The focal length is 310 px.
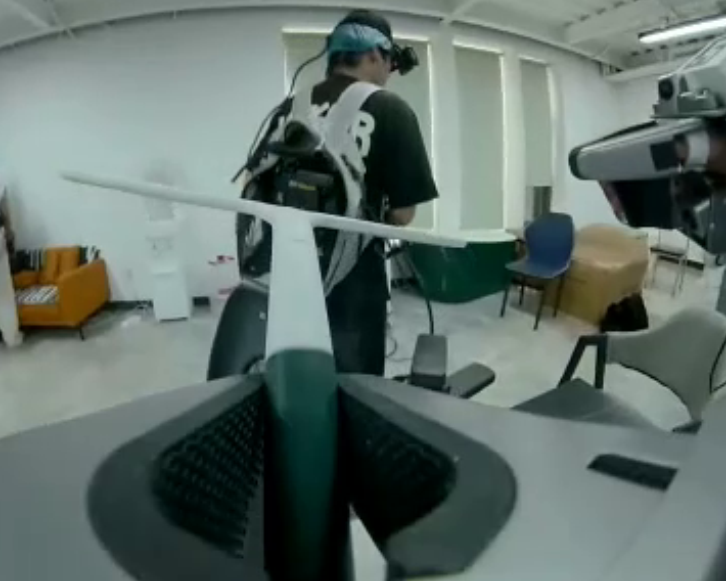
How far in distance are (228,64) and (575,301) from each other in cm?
397.0

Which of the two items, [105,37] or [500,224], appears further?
[500,224]

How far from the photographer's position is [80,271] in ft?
6.991

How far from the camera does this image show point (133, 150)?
2.243m

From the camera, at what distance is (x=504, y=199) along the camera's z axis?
12.805 ft

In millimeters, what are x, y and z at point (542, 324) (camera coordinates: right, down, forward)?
(1566, 336, 2631)

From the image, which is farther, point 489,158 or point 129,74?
point 489,158

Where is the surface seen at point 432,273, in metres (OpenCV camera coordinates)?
(0.685, -0.160, 3.074)

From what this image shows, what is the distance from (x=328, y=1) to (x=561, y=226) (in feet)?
9.961

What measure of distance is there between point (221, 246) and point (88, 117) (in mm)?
1932

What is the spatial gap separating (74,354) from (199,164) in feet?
6.739

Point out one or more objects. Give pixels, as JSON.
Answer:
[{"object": "handle", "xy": [303, 516]}, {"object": "white blade", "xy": [268, 209]}]

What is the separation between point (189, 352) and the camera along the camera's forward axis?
7.218 feet

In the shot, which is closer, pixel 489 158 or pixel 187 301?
pixel 187 301

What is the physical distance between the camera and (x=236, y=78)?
2.333 metres

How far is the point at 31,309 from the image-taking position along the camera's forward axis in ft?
5.947

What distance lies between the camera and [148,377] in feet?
6.142

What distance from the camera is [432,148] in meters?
3.326
